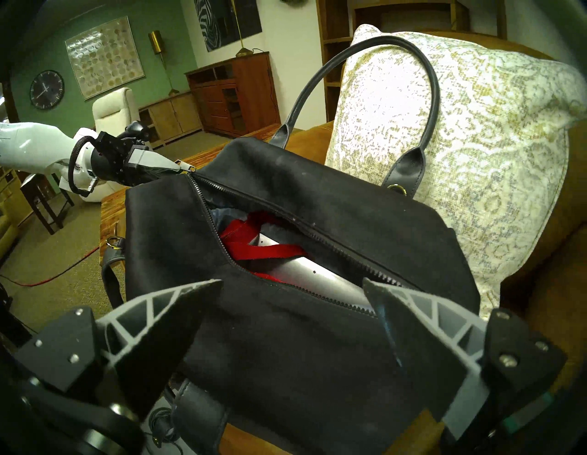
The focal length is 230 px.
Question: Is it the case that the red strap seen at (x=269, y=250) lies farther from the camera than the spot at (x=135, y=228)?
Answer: yes

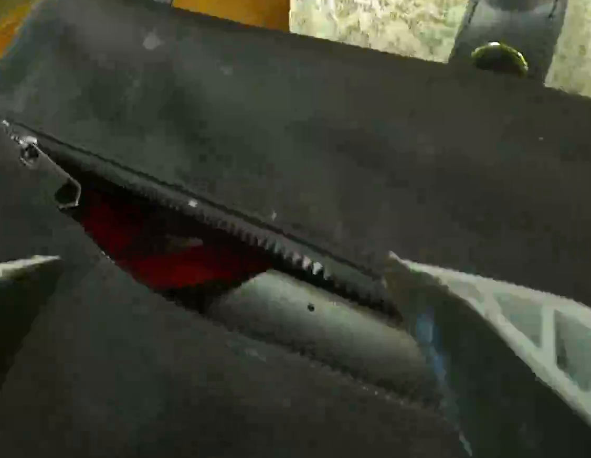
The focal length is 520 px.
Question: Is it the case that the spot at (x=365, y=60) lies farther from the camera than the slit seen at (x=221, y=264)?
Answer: no

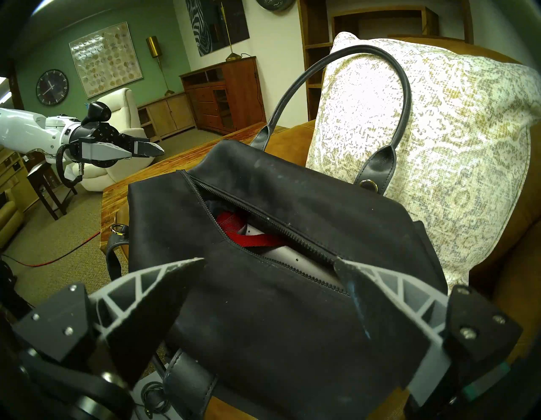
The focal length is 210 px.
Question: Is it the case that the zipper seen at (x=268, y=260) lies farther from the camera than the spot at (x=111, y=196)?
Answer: no

